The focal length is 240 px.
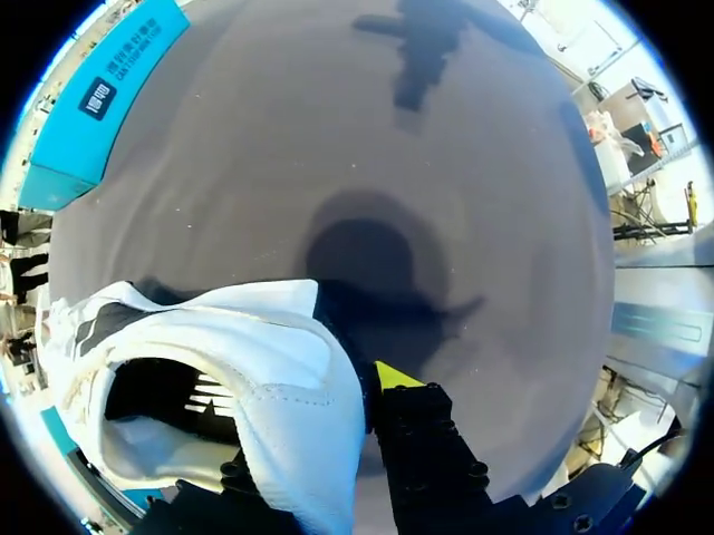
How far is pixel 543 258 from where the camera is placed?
15.0 centimetres

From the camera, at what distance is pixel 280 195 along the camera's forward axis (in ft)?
0.49

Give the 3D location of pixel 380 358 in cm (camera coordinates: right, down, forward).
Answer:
(1.7, 5.7, 14.9)

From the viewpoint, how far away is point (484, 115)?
0.489 ft

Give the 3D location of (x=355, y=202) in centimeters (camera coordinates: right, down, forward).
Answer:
(0.0, -4.6, 14.9)

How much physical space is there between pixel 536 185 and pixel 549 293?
0.307 ft

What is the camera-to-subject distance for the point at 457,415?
0.490 feet

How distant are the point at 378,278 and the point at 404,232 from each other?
0.03 m

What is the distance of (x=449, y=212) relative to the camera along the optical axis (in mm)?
149

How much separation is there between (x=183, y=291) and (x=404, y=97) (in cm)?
23.4

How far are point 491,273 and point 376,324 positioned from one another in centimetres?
9.0

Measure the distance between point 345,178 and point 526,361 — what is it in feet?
0.67

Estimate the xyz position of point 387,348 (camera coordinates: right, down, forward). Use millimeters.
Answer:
(21, 50, 149)

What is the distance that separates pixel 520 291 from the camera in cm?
15.0

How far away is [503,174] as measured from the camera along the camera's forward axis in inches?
5.88

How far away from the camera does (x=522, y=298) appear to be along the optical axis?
15.0cm

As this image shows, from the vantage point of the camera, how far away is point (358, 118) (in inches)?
5.86

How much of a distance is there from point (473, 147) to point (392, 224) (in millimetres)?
96
